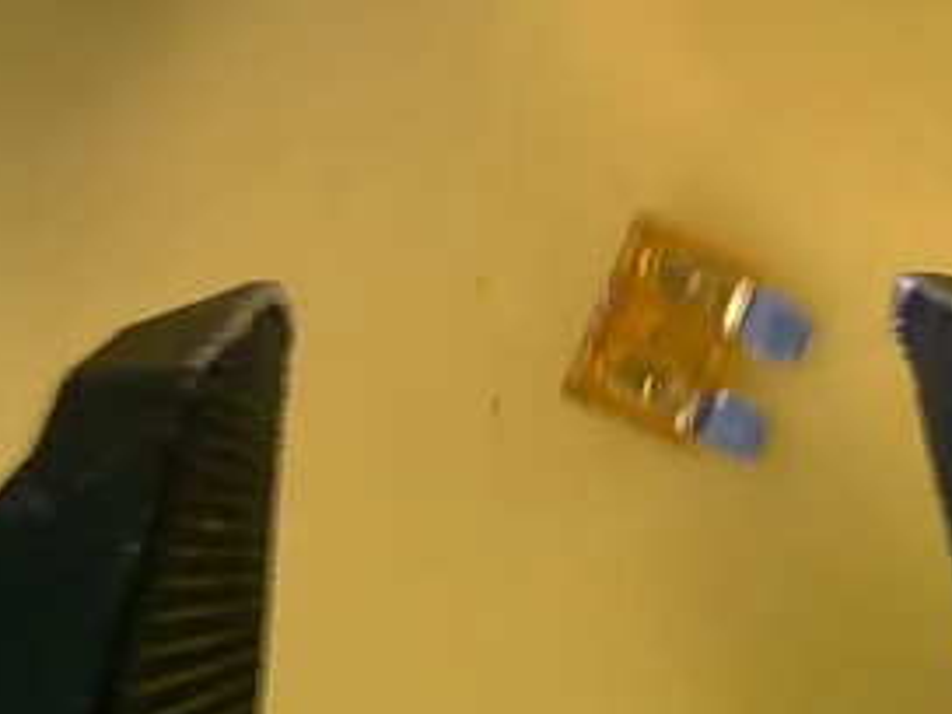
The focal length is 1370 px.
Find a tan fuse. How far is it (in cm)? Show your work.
Pixel: (670, 337)
Opposite edges: (655, 433), (731, 260)
Apparent size = sqrt((731 - 655)^2 + (433 - 260)^2) = 189 px
Physical size: about 1.7 cm
Depth = focal length * physical size / apparent size = 1370 * 1.7 / 189 = 12.3 cm
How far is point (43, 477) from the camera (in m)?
0.07
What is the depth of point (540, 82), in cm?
14.1
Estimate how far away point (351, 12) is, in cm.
15.7
